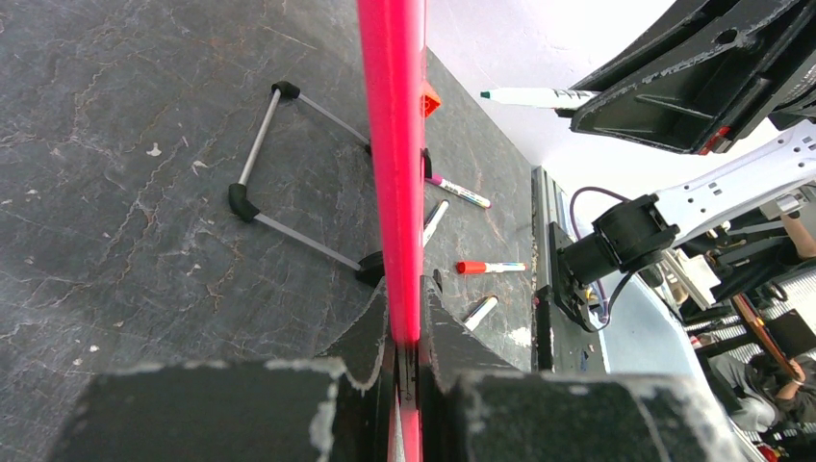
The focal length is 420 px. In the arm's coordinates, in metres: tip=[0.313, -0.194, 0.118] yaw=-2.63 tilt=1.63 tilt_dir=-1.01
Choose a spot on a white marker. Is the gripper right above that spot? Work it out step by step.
White marker: at (485, 307)
Where the gripper would land: (266, 388)
Error right in the image: about 0.191 m
Error up in the image: about 0.131 m
Image right, in the arm's axes = (cos(yaw), sin(yaw)) = (cos(-2.63), sin(-2.63)) = (-0.872, -0.490)
Image up, in the arm's axes = (-sin(yaw), cos(yaw)) = (0.490, -0.872)
Move = error right * image right + error up * image up = 0.191 * (-0.872, -0.490) + 0.131 * (0.490, -0.872) = (-0.102, -0.208) m
New position = tip + move = (0.313, -0.194) + (-0.102, -0.208) = (0.211, -0.402) m
Length of the move = sqrt((-0.102)^2 + (-0.208)^2) = 0.232 m
Lined up (within 0.02 m)? 0.232 >= 0.02, so no
